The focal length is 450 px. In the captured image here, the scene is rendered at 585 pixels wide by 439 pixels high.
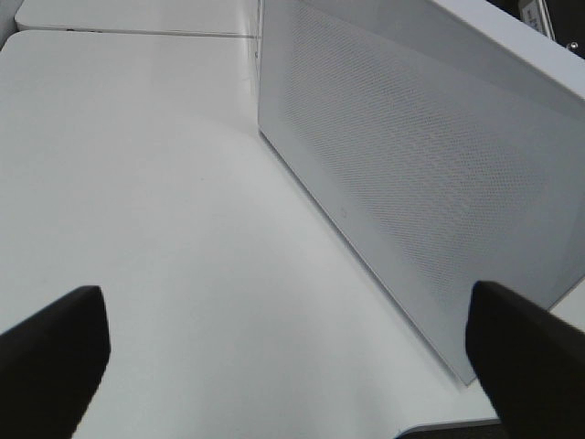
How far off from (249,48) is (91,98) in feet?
0.784

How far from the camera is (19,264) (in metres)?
0.412

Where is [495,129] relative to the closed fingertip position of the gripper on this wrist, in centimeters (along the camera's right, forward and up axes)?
(11.3, 12.9, 7.0)

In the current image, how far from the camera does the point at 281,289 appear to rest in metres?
0.412

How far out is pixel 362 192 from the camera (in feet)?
1.286

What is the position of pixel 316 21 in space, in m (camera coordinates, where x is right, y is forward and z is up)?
(0.021, 0.367, 0.144)

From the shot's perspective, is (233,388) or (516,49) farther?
(233,388)

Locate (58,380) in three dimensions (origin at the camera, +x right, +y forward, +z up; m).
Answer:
(-0.049, 0.096, -0.038)

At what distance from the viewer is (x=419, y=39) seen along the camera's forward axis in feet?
0.908

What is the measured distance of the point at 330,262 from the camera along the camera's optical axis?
17.09 inches

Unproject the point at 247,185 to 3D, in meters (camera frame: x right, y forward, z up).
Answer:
(-0.048, 0.496, 0.016)

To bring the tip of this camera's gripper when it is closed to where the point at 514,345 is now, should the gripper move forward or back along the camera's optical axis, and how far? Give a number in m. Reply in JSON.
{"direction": "back", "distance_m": 0.020}

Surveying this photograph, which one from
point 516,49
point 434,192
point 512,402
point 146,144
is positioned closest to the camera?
point 512,402

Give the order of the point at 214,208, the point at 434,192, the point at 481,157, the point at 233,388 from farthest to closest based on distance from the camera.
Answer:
1. the point at 214,208
2. the point at 233,388
3. the point at 434,192
4. the point at 481,157

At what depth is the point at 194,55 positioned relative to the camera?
2.171ft

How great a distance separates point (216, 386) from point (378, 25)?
0.951 feet

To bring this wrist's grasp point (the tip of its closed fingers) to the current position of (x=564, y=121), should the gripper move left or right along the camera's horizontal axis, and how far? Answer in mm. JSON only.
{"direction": "right", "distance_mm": 129}

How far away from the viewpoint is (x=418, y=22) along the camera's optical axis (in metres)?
0.272

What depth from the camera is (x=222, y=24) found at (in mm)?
725

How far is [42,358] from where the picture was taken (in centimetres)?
9.0

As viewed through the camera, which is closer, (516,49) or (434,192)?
(516,49)

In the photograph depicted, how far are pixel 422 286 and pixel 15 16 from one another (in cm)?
72.2

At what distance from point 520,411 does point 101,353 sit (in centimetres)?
10.0

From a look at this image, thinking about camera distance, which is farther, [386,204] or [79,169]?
[79,169]

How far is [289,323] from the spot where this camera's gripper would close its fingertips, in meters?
0.280

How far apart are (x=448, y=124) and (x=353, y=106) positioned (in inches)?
3.83

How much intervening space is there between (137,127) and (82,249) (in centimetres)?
18.1
